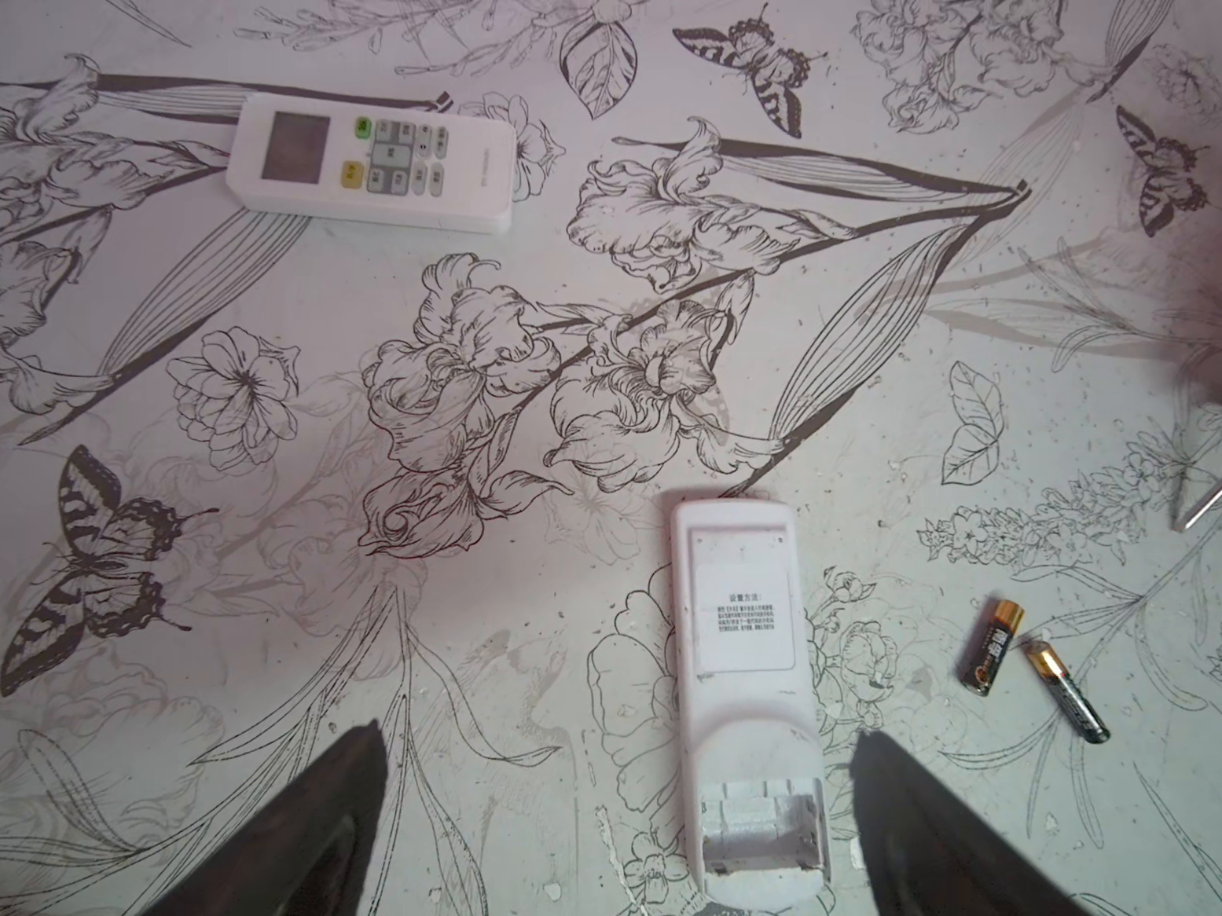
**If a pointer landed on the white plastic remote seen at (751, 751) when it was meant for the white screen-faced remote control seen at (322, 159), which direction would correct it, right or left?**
Left

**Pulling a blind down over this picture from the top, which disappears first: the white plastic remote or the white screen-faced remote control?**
The white screen-faced remote control

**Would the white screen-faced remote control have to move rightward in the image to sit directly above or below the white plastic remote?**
Yes

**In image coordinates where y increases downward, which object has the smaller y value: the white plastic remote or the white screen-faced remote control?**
The white screen-faced remote control

